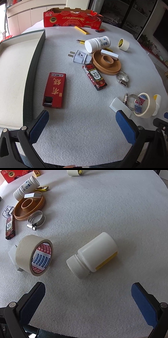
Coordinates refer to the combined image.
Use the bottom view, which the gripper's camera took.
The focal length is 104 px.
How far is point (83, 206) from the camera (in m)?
0.187
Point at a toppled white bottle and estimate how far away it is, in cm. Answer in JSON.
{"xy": [93, 255], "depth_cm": 11.9}
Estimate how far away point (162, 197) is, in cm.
18.9
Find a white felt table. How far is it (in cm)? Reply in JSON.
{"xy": [120, 205], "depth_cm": 18.3}
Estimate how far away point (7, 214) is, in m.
0.192
